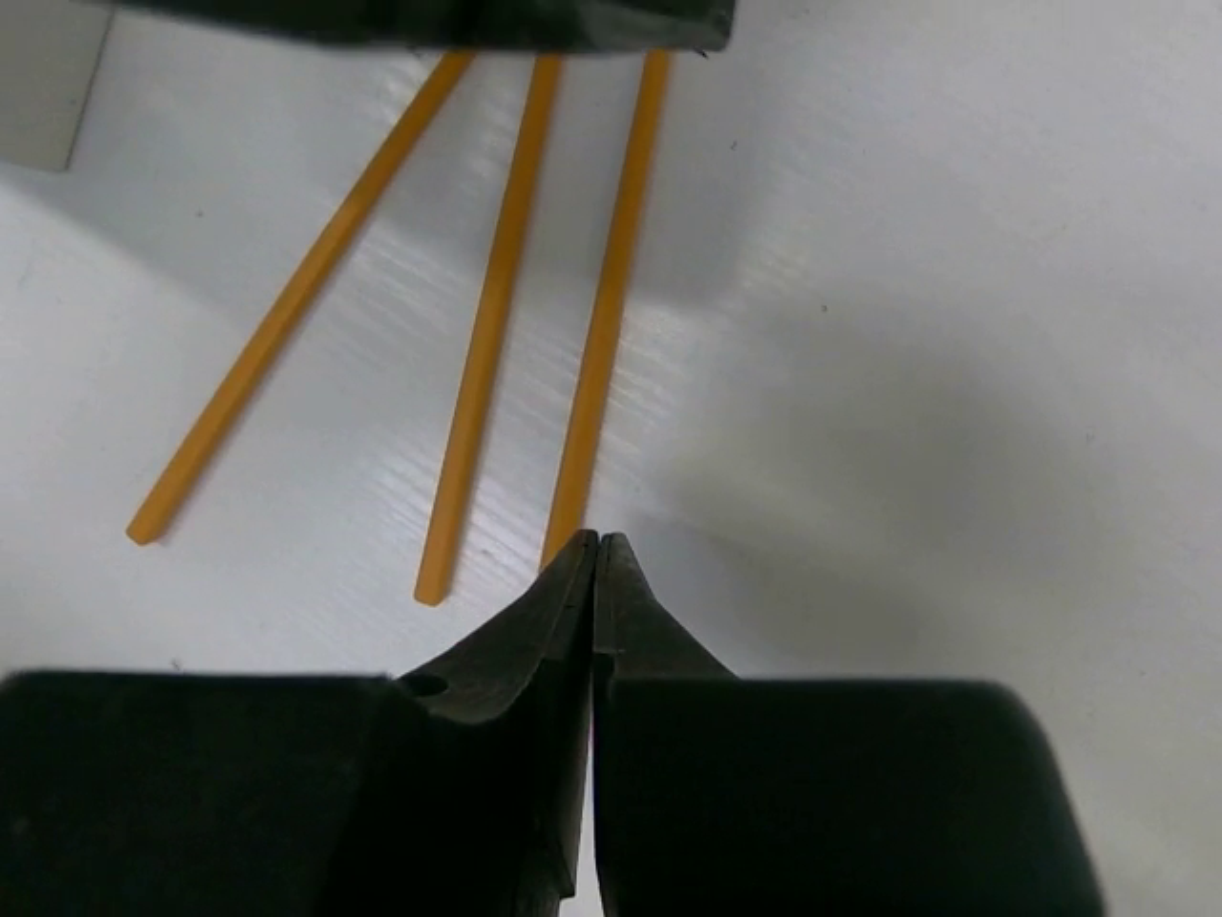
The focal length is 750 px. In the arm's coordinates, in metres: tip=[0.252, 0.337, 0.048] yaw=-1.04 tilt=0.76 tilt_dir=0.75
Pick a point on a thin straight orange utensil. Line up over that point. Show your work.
Thin straight orange utensil: pixel (587, 411)
Where the gripper would land: (631, 516)
Error right in the picture: about -0.010 m
Error up in the picture: about 0.025 m
Picture right, in the arm's axes = (cos(yaw), sin(yaw)) = (cos(-1.04), sin(-1.04)) = (0.506, -0.862)
Picture up, in the arm's axes = (-sin(yaw), cos(yaw)) = (0.862, 0.506)
Move = error right * picture right + error up * picture up = -0.010 * (0.506, -0.862) + 0.025 * (0.862, 0.506) = (0.016, 0.021) m
Goal = tip + move = (0.252, 0.337) + (0.016, 0.021) = (0.268, 0.358) m
Distance to move = sqrt(0.016^2 + 0.021^2) = 0.026 m
Lined up to begin with (within 0.02 m)? 0.026 >= 0.02, so no
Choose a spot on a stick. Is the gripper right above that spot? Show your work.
Stick: pixel (256, 358)
Where the gripper would land: (631, 516)
Error right in the picture: about -0.097 m
Error up in the picture: about 0.037 m
Picture right, in the arm's axes = (cos(yaw), sin(yaw)) = (cos(-1.04), sin(-1.04)) = (0.506, -0.862)
Picture up, in the arm's axes = (-sin(yaw), cos(yaw)) = (0.862, 0.506)
Move = error right * picture right + error up * picture up = -0.097 * (0.506, -0.862) + 0.037 * (0.862, 0.506) = (-0.017, 0.102) m
Goal = tip + move = (0.252, 0.337) + (-0.017, 0.102) = (0.235, 0.439) m
Distance to move = sqrt((-0.017)^2 + 0.102^2) = 0.103 m
Lined up (within 0.02 m)? 0.103 >= 0.02, so no
